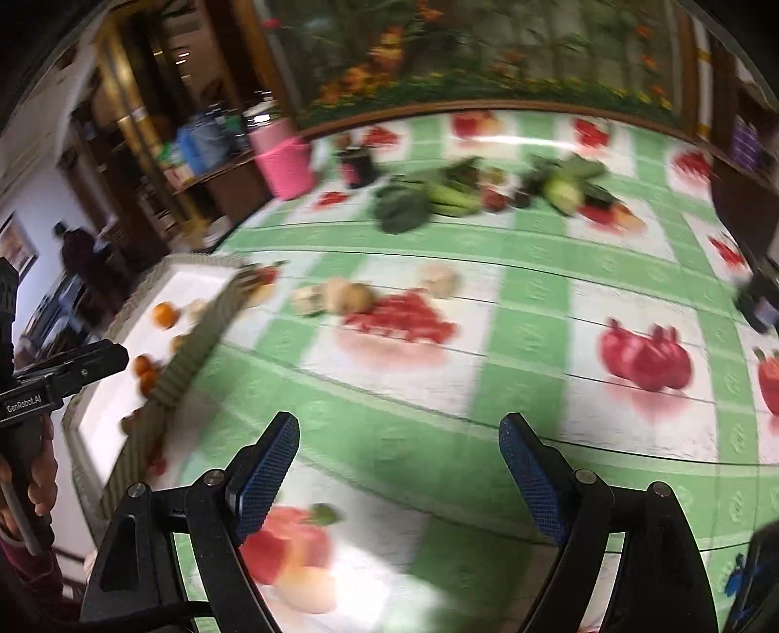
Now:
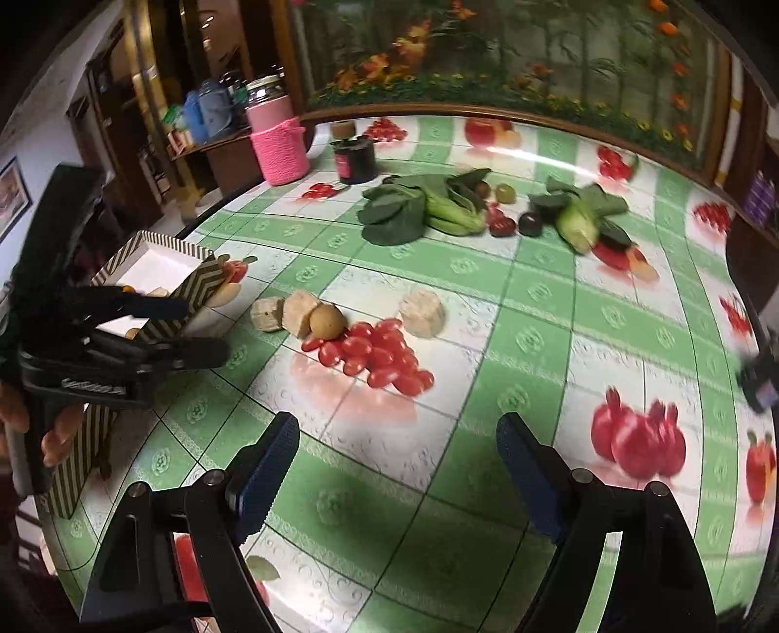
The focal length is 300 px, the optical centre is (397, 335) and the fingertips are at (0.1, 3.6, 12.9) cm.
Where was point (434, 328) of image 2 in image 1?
[451, 290]
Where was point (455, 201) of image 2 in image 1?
[453, 188]
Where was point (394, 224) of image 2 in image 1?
[402, 215]
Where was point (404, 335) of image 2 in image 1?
[427, 299]
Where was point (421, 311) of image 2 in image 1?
[438, 279]
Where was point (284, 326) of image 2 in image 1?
[322, 308]
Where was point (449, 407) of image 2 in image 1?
[474, 348]
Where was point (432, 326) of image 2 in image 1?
[449, 289]
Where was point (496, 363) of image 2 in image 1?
[508, 309]
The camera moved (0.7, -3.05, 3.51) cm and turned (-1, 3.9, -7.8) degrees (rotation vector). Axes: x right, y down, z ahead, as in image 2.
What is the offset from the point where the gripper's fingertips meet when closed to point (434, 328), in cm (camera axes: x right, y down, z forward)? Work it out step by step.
Match in image 1: (451, 290)
Lens distortion: small
With the camera's turn undone = (451, 290) rotated by (1, -3.9, 7.8) degrees = (436, 291)
Shift in y = 291 - 328 = -37 px
Pixels from centre = 291 - 335 = -44 px
Depth = (focal length * move down - pixels from centre * move ahead) / shift = (300 * (-3.05) - (-44) * 3.51) / (-37) = (-915 - (-154.44)) / (-37) = -760.56 / (-37) = 20.6 cm
Right of the camera = (x - centre x) * depth / focal length = (434 - 397) * 20.6 / 300 = 2.5 cm
Down from the camera = (y - centre y) * depth / focal length = (328 - 335) * 20.6 / 300 = -0.5 cm
From the fingertips = (right, down, depth) - fingertips = (2.5, -0.5, 20.6) - (0.1, 3.6, 12.9) = (2.4, -4.1, 7.7) cm
Between the fingers? no
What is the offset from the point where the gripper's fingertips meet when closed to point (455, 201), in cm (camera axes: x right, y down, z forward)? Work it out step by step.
Match in image 1: (453, 188)
Lens distortion: too large to triangulate
Depth ~ 27.5 cm
Right of the camera ~ 5.8 cm
Down from the camera ~ -13.4 cm
From the fingertips = (right, down, depth) - fingertips = (5.8, -13.4, 27.5) - (0.1, 3.6, 12.9) = (5.7, -17.0, 14.6) cm
Between the fingers? no
